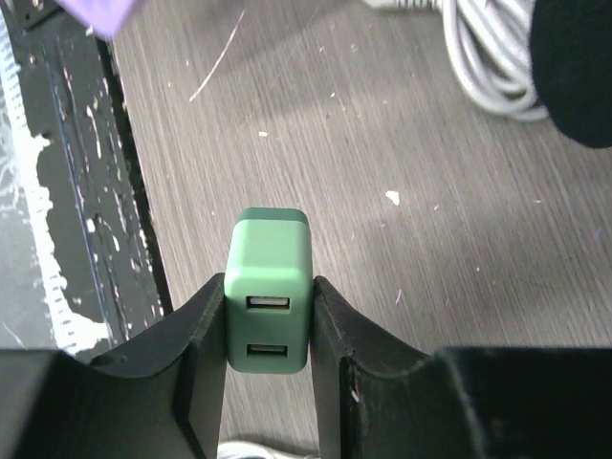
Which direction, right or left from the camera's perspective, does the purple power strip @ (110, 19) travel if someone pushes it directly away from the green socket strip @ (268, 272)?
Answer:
left
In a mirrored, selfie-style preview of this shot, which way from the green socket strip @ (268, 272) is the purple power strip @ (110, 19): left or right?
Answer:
right
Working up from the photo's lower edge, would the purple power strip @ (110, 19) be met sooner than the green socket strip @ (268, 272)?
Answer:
no
